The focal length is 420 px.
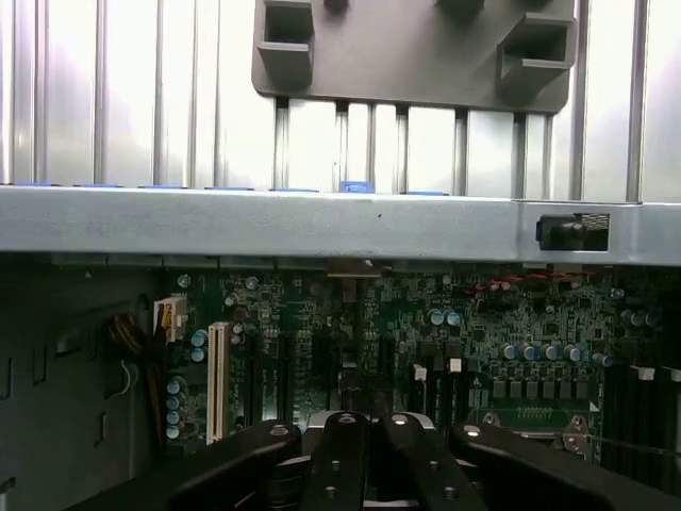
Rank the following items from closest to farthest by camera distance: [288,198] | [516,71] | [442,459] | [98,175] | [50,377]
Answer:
[442,459] < [288,198] < [50,377] < [516,71] < [98,175]

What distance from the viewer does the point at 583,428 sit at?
262mm

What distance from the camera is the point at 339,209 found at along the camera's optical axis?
109 mm

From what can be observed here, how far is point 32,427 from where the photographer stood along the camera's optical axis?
0.504 feet

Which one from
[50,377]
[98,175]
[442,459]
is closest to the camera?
[442,459]

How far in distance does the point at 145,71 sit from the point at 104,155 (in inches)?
2.44

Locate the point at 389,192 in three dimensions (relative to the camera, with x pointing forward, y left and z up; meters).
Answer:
(0.279, -0.034, 0.046)

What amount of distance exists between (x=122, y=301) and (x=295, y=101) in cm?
16.4

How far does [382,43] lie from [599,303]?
21.9cm

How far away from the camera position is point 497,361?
10.30 inches

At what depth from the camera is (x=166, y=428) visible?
0.255 metres

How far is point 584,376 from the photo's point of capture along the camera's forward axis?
0.262m

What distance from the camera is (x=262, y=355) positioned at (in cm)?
26.0

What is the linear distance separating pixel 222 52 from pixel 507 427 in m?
0.305

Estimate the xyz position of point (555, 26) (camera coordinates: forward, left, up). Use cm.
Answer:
(23.9, -12.5, 13.6)

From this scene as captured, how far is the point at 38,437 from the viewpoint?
6.22 inches

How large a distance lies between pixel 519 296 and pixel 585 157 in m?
0.109

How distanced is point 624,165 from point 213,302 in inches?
11.29

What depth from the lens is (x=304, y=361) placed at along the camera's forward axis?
26.0 centimetres

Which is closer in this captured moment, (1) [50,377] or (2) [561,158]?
(1) [50,377]

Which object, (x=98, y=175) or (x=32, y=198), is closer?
(x=32, y=198)

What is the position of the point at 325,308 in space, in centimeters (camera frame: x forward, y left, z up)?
(26.0, 0.9, -2.9)

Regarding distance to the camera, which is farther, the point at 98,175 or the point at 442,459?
the point at 98,175
